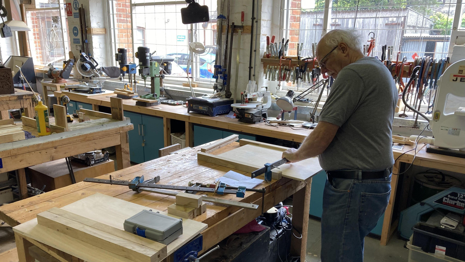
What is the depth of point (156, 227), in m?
1.05
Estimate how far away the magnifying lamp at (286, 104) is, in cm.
260.7
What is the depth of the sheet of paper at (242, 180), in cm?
154.3
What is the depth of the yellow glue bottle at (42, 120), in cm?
212.7
